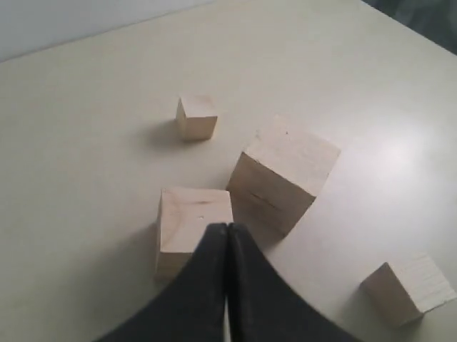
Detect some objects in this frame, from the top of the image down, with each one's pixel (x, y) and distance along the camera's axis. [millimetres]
- wooden block: [196, 116]; 400 mm
- wooden block: [275, 179]; 328 mm
- wooden block: [184, 214]; 296 mm
- wooden block: [403, 292]; 312 mm

